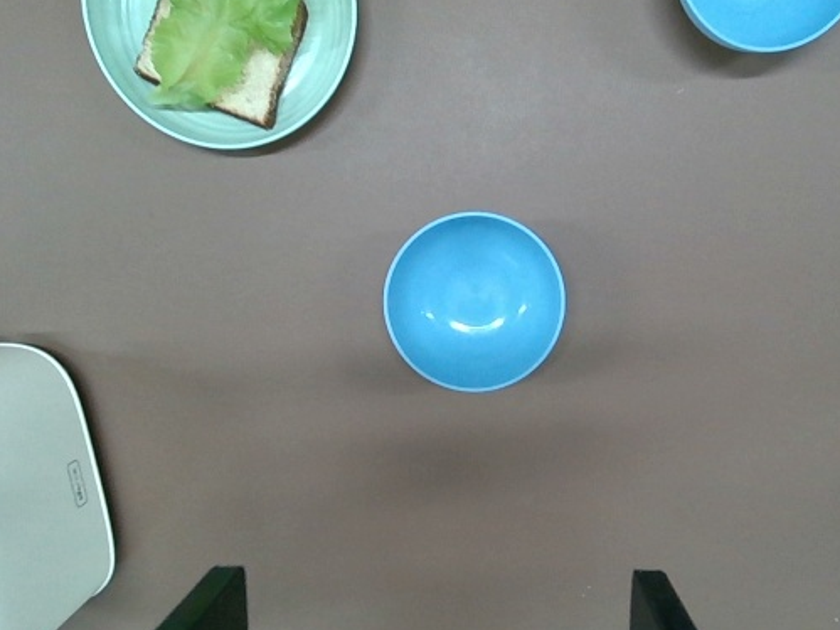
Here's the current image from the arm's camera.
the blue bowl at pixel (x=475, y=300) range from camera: 0.523 meters
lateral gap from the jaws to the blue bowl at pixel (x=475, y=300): 0.003 meters right
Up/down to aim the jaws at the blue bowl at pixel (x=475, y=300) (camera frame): up
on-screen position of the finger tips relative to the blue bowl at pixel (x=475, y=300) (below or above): below
